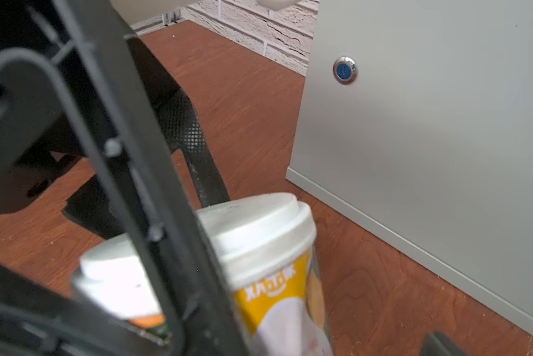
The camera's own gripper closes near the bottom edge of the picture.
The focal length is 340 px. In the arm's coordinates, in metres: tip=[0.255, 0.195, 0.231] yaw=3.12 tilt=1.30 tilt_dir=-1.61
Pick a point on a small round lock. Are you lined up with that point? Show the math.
Small round lock: at (345, 68)
Going straight down, the gripper lands at: (255, 352)
Gap right in the image: about 0.093 m
Gap up in the image: about 0.267 m
Image right, in the arm's axes = (cos(yaw), sin(yaw)) = (cos(3.12), sin(3.12)) = (-1.000, 0.022)
Image up, in the arm's axes = (-sin(yaw), cos(yaw)) = (-0.022, -1.000)
Move = gap right * image right + gap up * image up = 0.093 * (-1.000, 0.022) + 0.267 * (-0.022, -1.000) = (-0.099, -0.265) m
New position = tip + move = (0.255, 0.195) + (-0.099, -0.265) = (0.156, -0.070) m
Distance to move = sqrt((-0.099)^2 + (-0.265)^2) = 0.283 m
Lined up (within 0.02 m)? 0.283 >= 0.02, so no
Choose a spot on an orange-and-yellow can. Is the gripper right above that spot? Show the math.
Orange-and-yellow can: at (282, 335)
Going straight down, the gripper lands at: (255, 352)
Gap right in the image: about 0.003 m
Gap up in the image: about -0.008 m, after correcting for the viewing angle (in raw pixels, the point is above the landing spot)
Image right, in the arm's axes = (cos(yaw), sin(yaw)) = (cos(3.12), sin(3.12)) = (-1.000, 0.022)
Image up, in the arm's axes = (-sin(yaw), cos(yaw)) = (-0.022, -1.000)
Move = gap right * image right + gap up * image up = 0.003 * (-1.000, 0.022) + (-0.008) * (-0.022, -1.000) = (-0.003, 0.008) m
New position = tip + move = (0.255, 0.195) + (-0.003, 0.008) = (0.252, 0.203) m
Distance to move = sqrt((-0.003)^2 + 0.008^2) = 0.009 m
Lined up (within 0.02 m)? 0.009 < 0.02, so yes
